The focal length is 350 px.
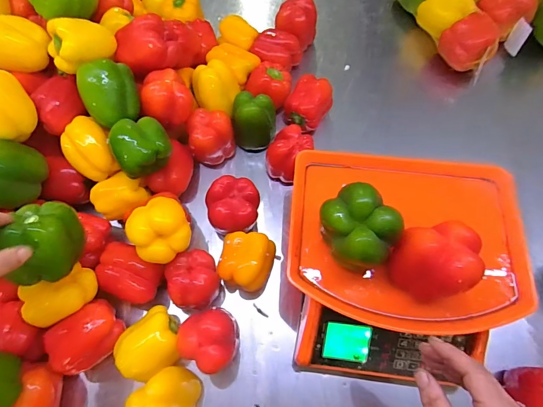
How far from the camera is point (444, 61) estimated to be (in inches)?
29.06

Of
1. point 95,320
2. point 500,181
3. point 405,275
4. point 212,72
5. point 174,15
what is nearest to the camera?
point 405,275

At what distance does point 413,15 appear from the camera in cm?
78.1

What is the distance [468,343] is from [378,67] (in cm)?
54.4

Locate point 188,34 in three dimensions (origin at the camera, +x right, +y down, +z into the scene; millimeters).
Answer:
(-147, -297, 598)

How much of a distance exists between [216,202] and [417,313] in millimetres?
297

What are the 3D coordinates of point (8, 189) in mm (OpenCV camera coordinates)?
(-361, -20, 452)

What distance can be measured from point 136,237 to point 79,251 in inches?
2.84

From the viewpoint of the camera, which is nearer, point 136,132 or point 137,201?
point 136,132

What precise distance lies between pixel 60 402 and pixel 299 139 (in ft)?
1.665

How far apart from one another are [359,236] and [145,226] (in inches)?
10.15

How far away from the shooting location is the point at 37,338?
45.1 centimetres

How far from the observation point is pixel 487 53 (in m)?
0.687

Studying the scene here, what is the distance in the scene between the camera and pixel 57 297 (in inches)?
16.78

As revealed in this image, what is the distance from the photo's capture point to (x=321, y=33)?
0.775 m

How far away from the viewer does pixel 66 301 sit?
0.428m

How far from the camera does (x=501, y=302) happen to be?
42.7 cm

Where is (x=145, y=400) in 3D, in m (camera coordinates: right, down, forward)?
(-0.142, 0.221, 0.380)

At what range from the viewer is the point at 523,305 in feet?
1.383

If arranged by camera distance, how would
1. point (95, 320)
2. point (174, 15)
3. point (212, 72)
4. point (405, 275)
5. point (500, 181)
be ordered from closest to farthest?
1. point (405, 275)
2. point (95, 320)
3. point (500, 181)
4. point (212, 72)
5. point (174, 15)

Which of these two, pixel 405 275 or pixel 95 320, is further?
pixel 95 320

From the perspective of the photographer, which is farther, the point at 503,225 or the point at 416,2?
the point at 416,2

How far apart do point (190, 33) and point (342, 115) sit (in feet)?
1.047
